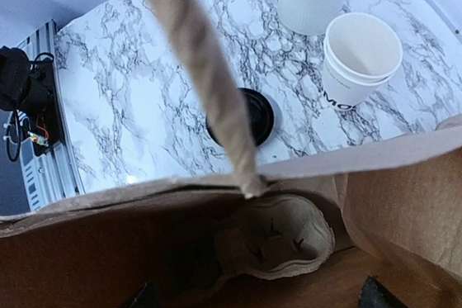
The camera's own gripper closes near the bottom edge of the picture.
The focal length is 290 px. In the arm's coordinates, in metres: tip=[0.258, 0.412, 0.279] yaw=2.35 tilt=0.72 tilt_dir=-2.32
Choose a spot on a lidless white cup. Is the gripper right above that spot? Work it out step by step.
Lidless white cup: at (364, 50)
Spot straight below the gripper: (265, 249)
Error right in the image ≈ 0.130 m
Error up in the image ≈ 0.237 m
Image right, in the arm's axes = (cos(yaw), sin(yaw)) = (cos(2.35), sin(2.35)) = (-0.703, 0.711)
Image up, in the arm's axes = (-sin(yaw), cos(yaw)) = (-0.711, -0.703)
Move = error right * image right + error up * image up = 0.130 * (-0.703, 0.711) + 0.237 * (-0.711, -0.703) = (-0.260, -0.074) m
Goal = tip + move = (0.258, 0.412) + (-0.260, -0.074) = (-0.002, 0.338) m
Distance to move = sqrt((-0.260)^2 + (-0.074)^2) = 0.270 m
Lined up (within 0.02 m)? 0.270 >= 0.02, so no
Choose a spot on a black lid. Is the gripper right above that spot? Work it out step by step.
Black lid: at (259, 107)
Spot straight below the gripper: (265, 249)
Error right in the image ≈ -0.005 m
Error up in the image ≈ 0.185 m
Image right, in the arm's axes = (cos(yaw), sin(yaw)) = (cos(2.35), sin(2.35)) = (-0.703, 0.711)
Image up, in the arm's axes = (-sin(yaw), cos(yaw)) = (-0.711, -0.703)
Move = error right * image right + error up * image up = -0.005 * (-0.703, 0.711) + 0.185 * (-0.711, -0.703) = (-0.128, -0.134) m
Goal = tip + move = (0.258, 0.412) + (-0.128, -0.134) = (0.130, 0.278) m
Distance to move = sqrt((-0.128)^2 + (-0.134)^2) = 0.185 m
Lined up (within 0.02 m)? 0.185 >= 0.02, so no
